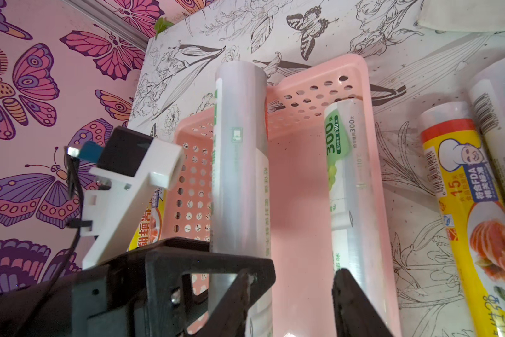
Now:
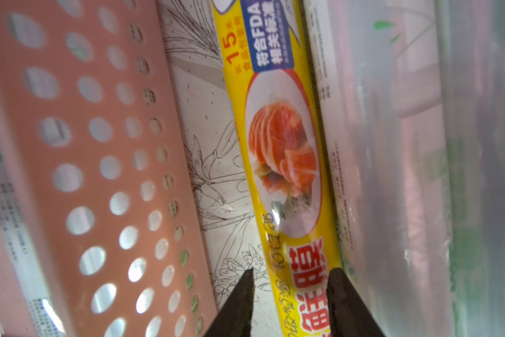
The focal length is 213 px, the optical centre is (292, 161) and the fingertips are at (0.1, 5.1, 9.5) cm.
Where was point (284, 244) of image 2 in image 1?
out of view
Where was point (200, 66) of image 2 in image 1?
[403, 189]
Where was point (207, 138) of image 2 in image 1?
[405, 235]
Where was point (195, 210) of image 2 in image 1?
[395, 288]
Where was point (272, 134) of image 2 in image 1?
[491, 239]
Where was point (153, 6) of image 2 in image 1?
[377, 157]
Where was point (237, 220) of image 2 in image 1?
[430, 305]
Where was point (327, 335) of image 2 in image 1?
out of view
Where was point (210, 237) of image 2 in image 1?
[404, 315]
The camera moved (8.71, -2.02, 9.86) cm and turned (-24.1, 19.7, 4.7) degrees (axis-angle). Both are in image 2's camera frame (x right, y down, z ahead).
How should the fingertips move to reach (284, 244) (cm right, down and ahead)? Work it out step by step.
In image 1: out of view, so can't triangulate
Depth by eye ≈ 9.8 cm
Right of the camera ≈ -0.4 cm
Down from the camera ≈ 3.6 cm
From the fingertips = (right, down, depth) - fingertips = (-0.4, 3.6, 9.8) - (0.1, 5.1, 9.5) = (-0.5, -1.5, 0.3) cm
Is that point where the fingertips would close? maybe
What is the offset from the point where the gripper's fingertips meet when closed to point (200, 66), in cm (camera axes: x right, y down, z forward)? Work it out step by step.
In image 1: (403, 189)
Lens distortion: small
With the camera's turn undone = (403, 189) rotated by (24.1, -19.7, -4.7) degrees = (321, 93)
Disparity in x = 321 - 200 = 121 px
Pixels from centre = 321 - 292 = 29 px
Depth = (focal length * move right - pixels from centre * move ahead) / disparity = (213 * 8.71 - 29 * 9.86) / 121 = (1855.23 - 285.94) / 121 = 1569.29 / 121 = 13.0 cm
Right of the camera ≈ -5.6 cm
Down from the camera ≈ -5.4 cm
From the fingertips = (right, down, depth) - fingertips = (-5.6, -5.4, 13.0) - (0.1, 5.1, 9.5) = (-5.7, -10.5, 3.5) cm
Is that point where the fingertips would close? no
